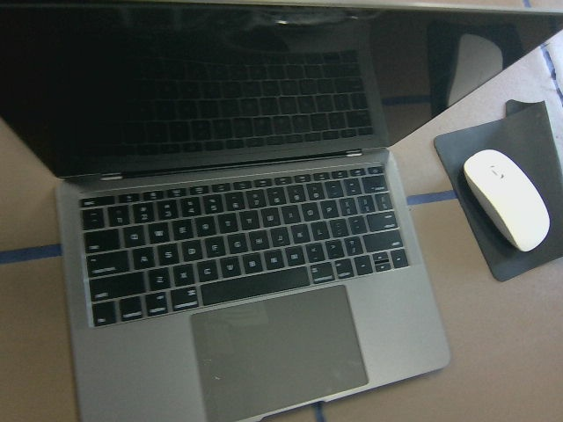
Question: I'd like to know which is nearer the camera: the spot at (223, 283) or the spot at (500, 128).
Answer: the spot at (223, 283)

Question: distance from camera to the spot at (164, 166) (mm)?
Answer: 344mm

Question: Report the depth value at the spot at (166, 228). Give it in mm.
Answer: 340mm

